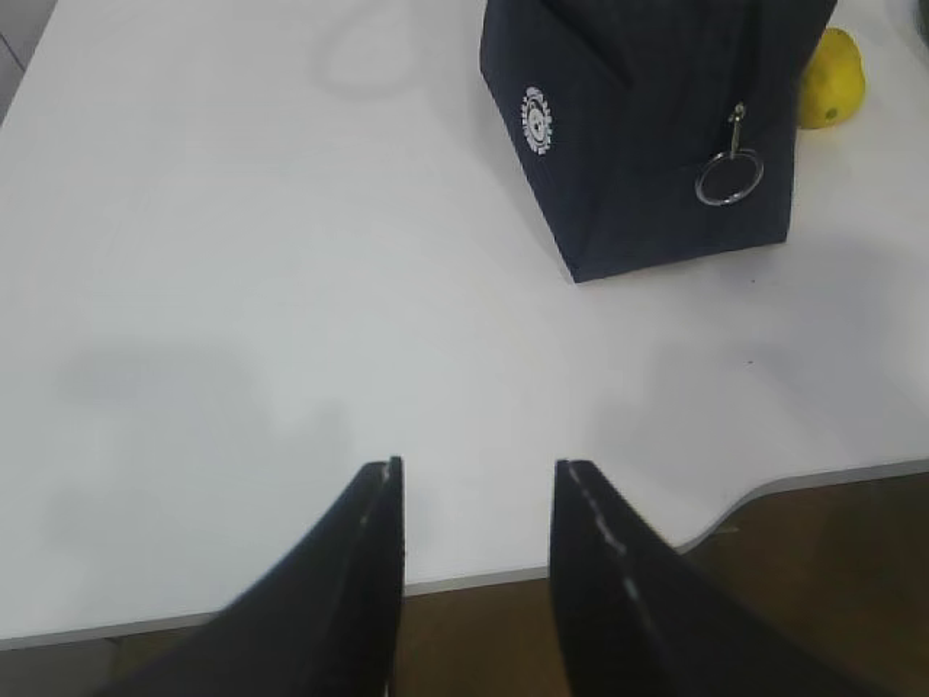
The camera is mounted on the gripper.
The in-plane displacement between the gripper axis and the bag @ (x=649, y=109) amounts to 7.2cm to the right and 5.0cm up.
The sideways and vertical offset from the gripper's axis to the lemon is 20.5cm to the right and 5.8cm up.
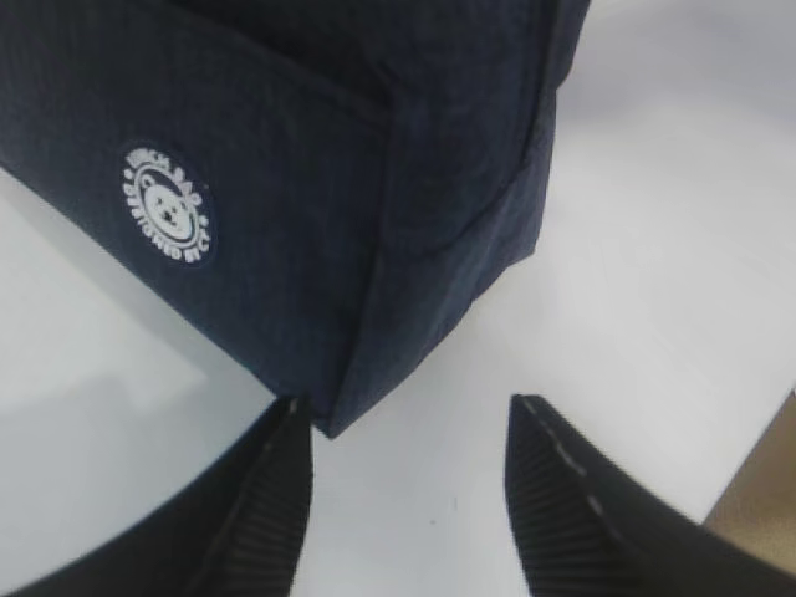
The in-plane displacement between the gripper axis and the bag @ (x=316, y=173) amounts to 2.0cm to the left and 4.6cm up.
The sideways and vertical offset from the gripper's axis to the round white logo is 6.8cm to the left and 2.8cm up.
